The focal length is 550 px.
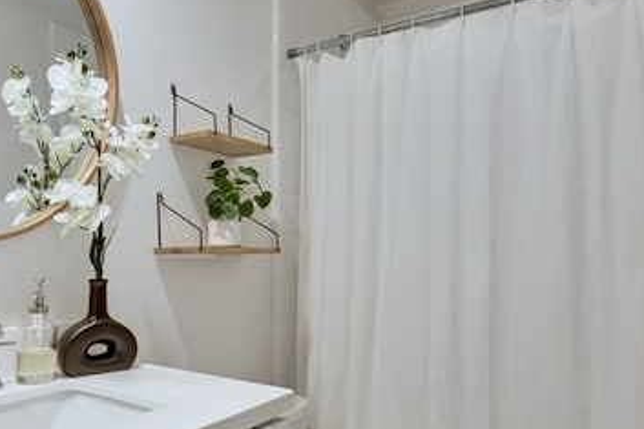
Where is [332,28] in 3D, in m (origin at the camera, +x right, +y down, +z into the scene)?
(0.04, -0.79, 2.40)

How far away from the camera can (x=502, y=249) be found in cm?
167

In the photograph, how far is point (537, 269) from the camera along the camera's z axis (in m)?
1.61

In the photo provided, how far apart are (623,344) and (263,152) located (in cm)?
117

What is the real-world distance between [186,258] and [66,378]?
1.79 feet

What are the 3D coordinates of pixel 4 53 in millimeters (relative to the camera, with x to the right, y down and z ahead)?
(-678, -340, 1140)

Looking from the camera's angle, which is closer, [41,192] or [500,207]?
[41,192]

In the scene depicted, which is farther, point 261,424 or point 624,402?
point 624,402

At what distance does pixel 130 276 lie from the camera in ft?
4.49

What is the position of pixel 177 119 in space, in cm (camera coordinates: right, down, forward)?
(-42, -27, 155)

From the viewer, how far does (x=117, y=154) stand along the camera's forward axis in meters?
1.22

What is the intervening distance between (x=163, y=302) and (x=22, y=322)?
1.37 ft

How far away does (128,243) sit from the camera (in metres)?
1.37

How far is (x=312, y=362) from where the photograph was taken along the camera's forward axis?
1.87 m

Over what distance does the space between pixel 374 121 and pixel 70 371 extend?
124cm

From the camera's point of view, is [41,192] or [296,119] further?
[296,119]

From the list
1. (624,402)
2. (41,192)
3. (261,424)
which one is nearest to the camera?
(261,424)

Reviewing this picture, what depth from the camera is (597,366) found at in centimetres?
153

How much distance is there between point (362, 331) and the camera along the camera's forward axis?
71.2 inches

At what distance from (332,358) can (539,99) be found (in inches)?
40.6

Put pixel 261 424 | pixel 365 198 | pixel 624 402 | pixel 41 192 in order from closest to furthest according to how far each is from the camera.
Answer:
pixel 261 424
pixel 41 192
pixel 624 402
pixel 365 198

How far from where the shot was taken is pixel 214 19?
5.69ft

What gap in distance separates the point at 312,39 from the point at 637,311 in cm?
149
